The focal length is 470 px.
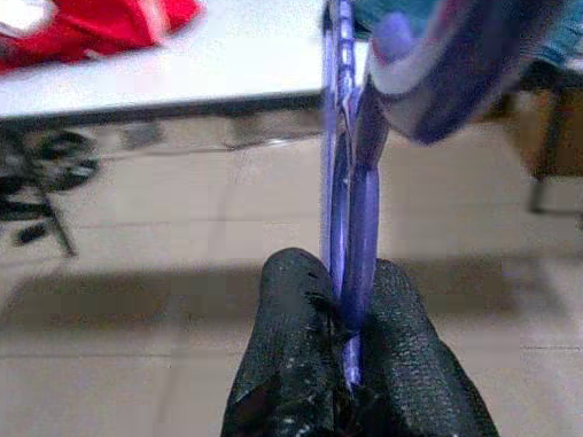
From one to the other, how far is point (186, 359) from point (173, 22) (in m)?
0.707

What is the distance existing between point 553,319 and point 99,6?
3.450ft

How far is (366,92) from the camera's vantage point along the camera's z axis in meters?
0.066

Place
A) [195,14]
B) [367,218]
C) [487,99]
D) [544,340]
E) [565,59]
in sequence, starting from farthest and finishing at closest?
[544,340]
[195,14]
[565,59]
[367,218]
[487,99]

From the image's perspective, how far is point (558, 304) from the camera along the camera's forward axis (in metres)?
1.045

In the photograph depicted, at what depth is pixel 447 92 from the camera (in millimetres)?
51

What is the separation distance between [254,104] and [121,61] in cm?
23.8

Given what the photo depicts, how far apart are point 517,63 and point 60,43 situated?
26.62 inches

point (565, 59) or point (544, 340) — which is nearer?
point (565, 59)

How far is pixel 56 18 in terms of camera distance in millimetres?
610

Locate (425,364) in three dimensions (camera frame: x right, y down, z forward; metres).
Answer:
(0.018, 0.019, 0.061)

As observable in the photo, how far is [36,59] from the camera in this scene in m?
0.614

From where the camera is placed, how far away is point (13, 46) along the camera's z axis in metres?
0.596

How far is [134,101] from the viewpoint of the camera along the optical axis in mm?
472

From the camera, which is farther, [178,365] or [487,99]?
[178,365]

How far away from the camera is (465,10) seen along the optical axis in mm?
45

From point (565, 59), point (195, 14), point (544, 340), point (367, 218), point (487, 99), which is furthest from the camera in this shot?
point (544, 340)

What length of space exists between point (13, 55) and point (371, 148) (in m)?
0.677

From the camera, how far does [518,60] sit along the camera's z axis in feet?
0.149

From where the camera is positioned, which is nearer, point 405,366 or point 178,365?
point 405,366

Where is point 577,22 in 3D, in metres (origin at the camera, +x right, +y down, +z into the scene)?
(0.260, -0.178, 0.422)

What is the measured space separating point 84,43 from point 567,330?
1.055 meters

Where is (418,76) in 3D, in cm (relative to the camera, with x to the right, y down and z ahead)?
(1.5, -1.6, 5.3)
